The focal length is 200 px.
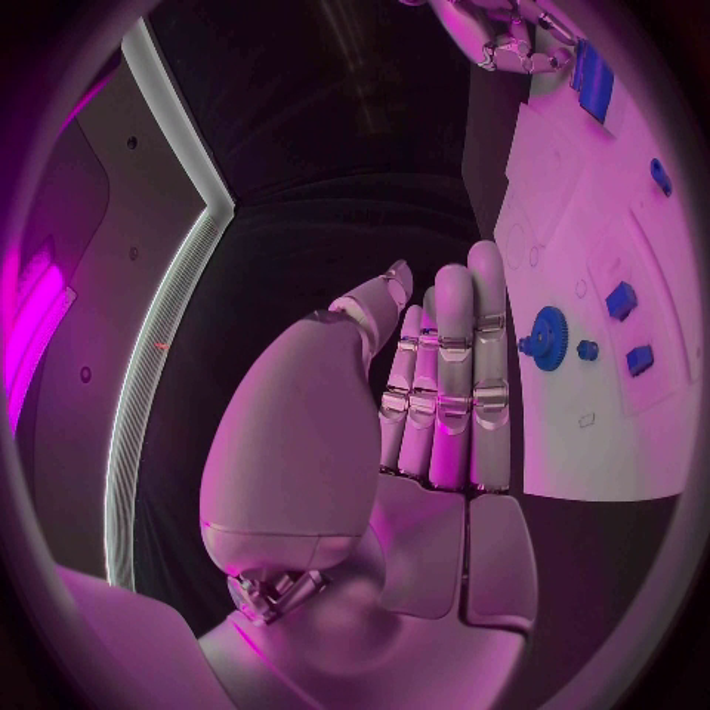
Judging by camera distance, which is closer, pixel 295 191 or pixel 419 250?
pixel 419 250

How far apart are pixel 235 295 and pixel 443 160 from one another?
4.135 ft

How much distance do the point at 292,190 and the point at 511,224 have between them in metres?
1.33

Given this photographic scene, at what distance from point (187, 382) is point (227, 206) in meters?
1.16

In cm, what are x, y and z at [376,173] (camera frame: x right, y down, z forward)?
(10.9, -84.8, 98.8)

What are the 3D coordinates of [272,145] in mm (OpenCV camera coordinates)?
(-581, -1151, 1017)

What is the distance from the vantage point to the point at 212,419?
723 mm

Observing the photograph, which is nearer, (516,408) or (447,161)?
(516,408)

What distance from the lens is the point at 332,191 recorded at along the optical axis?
101.3 cm

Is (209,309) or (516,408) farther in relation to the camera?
(209,309)

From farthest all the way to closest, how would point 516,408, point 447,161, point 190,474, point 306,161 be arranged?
point 306,161 → point 447,161 → point 190,474 → point 516,408

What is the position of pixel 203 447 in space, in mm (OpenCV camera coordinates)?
(-681, 327, 694)

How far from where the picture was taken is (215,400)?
0.74 m

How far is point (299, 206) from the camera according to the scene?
1.03 metres

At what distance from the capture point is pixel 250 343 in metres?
0.78

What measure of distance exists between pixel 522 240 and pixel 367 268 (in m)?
0.60

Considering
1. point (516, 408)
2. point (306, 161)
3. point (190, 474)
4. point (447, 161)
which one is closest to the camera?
point (516, 408)

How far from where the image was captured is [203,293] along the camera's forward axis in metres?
1.01

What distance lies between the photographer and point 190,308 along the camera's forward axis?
3.294ft

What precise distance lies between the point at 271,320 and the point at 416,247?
64.8 cm

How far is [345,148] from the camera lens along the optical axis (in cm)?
95.5

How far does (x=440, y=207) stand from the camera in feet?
2.65

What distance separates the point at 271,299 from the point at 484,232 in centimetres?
81.9
